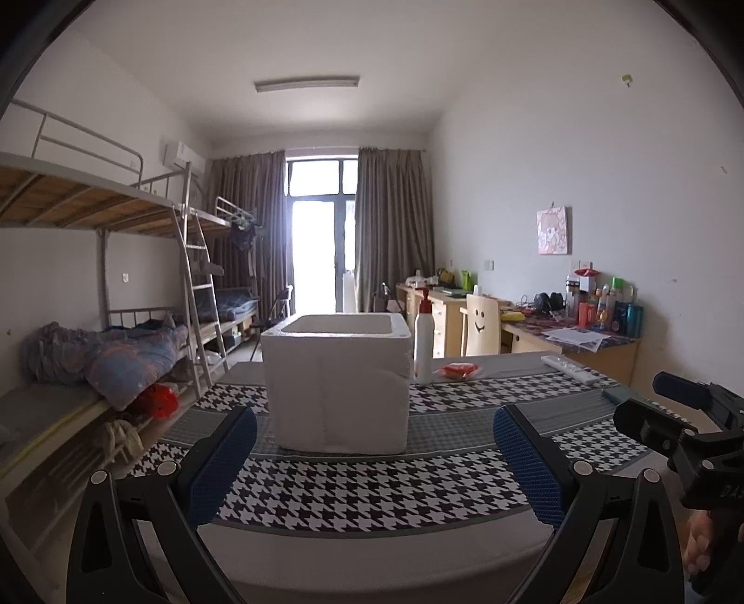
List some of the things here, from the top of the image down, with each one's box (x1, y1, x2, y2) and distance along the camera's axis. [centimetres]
- white air conditioner: [164, 142, 206, 176], 236.2 cm
- brown curtain: [355, 148, 434, 312], 391.9 cm
- brown curtain: [208, 151, 292, 320], 355.5 cm
- wooden chair: [462, 294, 503, 356], 140.7 cm
- white foam box: [261, 313, 412, 454], 32.9 cm
- white paper sheet: [543, 328, 610, 353], 85.8 cm
- white remote control: [541, 355, 600, 385], 52.8 cm
- red plastic package: [437, 362, 480, 380], 60.5 cm
- red plastic package: [127, 384, 179, 419], 143.6 cm

